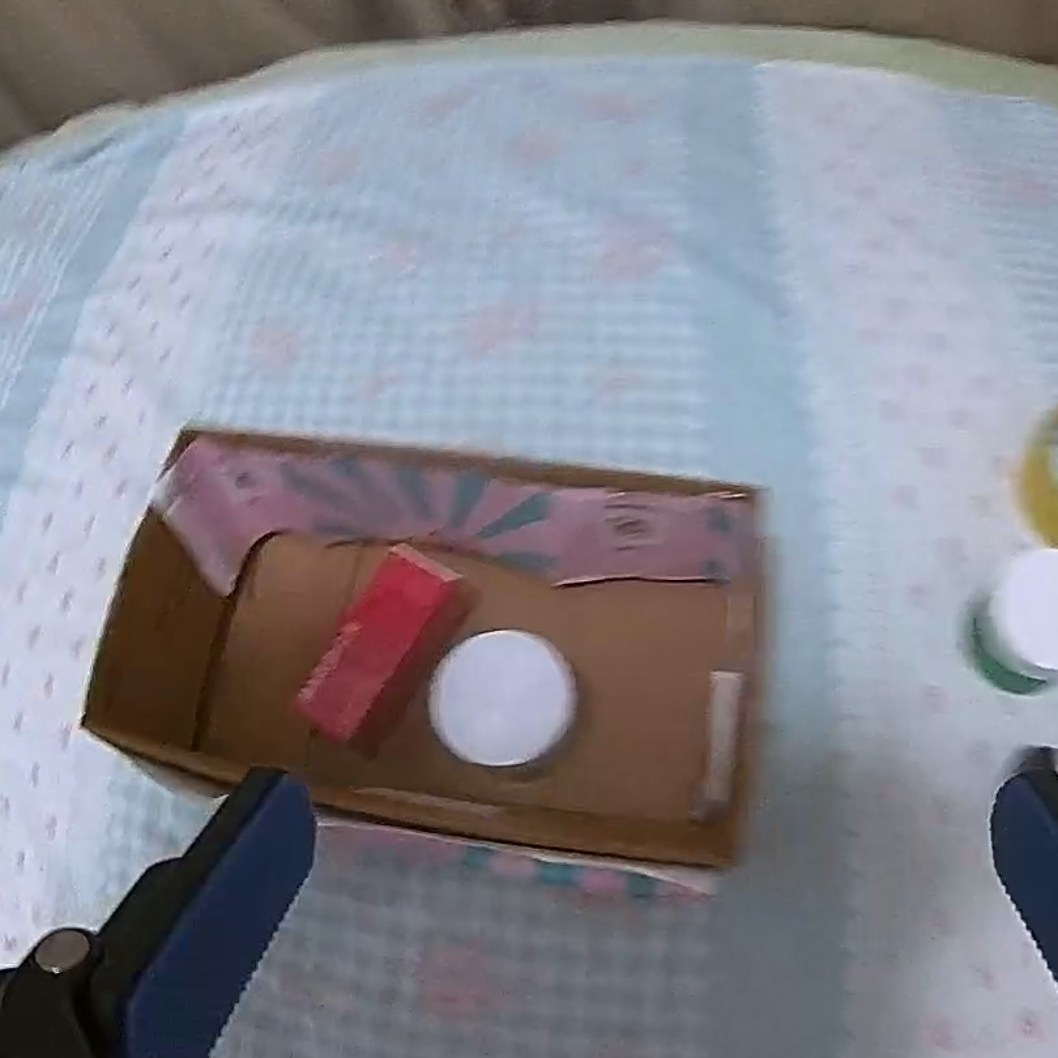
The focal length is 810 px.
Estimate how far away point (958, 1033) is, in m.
0.311
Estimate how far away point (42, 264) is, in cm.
57.1
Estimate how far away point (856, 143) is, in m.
0.575
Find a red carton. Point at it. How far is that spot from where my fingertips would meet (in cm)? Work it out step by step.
Where the fingertips would meet: pixel (656, 763), depth ≈ 12.9 cm
Red carton: pixel (388, 636), depth ≈ 37.7 cm
Ahead = object depth − fingertip depth = 37.7 − 12.9 = 24.8 cm
Right of the fingertips ≈ -12.9 cm
Down from the fingertips ≈ 1.0 cm
Total distance = √(ahead² + right² + down²) = √(24.8² + (-12.9)² + 1.0²) = 28.0 cm
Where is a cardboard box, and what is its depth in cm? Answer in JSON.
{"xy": [192, 683], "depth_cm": 38.1}
